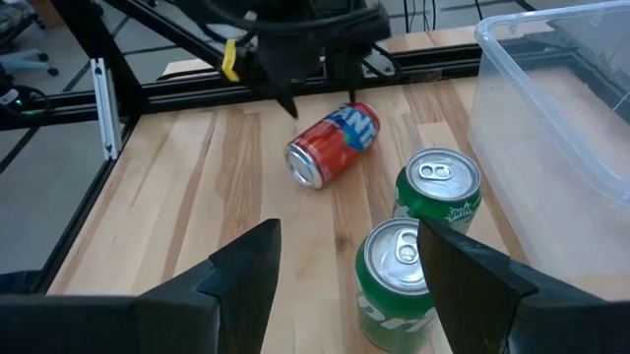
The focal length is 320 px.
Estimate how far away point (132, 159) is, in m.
0.48
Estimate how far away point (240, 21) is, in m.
0.25
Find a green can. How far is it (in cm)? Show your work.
Position in the image: (438, 180)
Edges: (396, 177), (481, 197)
Size in the image = sqrt((481 - 396)^2 + (197 - 177)^2) = 87 px
Physical size ≈ 6.3 cm
Distance = focal length * physical size / size in the image = 320 * 6.3 / 87 = 23.2 cm
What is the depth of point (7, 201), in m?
1.46
